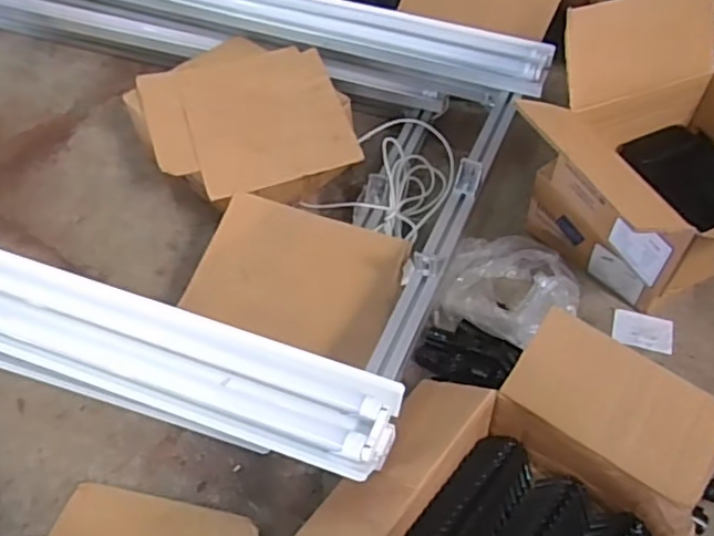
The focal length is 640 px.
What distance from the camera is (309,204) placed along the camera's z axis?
1.229m

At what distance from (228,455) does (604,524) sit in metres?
0.511

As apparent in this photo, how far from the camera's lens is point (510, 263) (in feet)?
3.505

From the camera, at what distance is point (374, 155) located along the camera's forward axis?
1281 mm

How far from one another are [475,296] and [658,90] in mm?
472

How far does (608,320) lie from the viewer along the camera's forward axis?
3.378ft

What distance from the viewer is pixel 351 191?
1.268 metres

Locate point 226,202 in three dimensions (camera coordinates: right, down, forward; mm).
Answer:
(-207, -106, 1106)

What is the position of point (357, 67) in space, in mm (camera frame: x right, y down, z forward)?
(9, -421, 1400)

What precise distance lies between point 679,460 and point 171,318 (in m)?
0.652

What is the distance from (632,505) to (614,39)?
67.4cm

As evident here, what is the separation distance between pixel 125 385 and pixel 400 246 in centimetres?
44.1

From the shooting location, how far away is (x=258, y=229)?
1.037 metres

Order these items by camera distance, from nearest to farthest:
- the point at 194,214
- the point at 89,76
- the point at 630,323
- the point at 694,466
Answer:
the point at 694,466 < the point at 630,323 < the point at 194,214 < the point at 89,76

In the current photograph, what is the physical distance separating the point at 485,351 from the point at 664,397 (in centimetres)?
29.1

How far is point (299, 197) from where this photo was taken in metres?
1.209

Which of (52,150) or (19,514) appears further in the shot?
(52,150)

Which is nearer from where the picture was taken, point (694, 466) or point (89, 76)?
point (694, 466)

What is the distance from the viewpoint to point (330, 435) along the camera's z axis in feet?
2.330

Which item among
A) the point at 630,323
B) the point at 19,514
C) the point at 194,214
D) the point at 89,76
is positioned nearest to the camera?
the point at 19,514

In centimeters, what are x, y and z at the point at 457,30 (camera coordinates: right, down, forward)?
(20.6, -46.7, 128.9)

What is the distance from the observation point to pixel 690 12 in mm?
1010

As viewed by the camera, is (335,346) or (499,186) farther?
(499,186)
